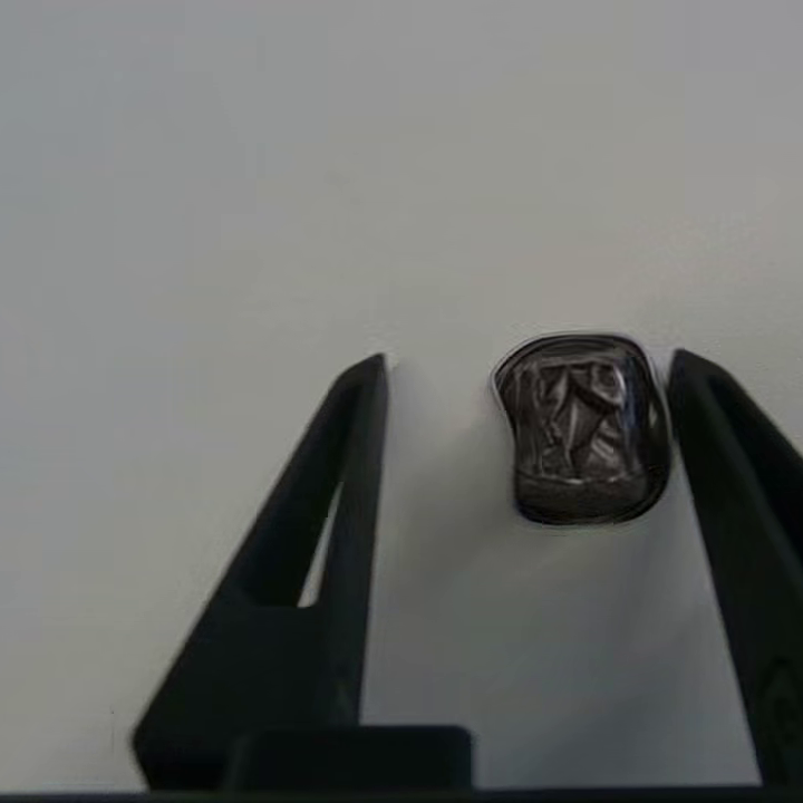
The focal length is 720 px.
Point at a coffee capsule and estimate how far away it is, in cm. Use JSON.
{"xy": [583, 429], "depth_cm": 12.0}
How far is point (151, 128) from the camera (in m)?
0.15
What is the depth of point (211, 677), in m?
0.07
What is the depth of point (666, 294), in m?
0.14
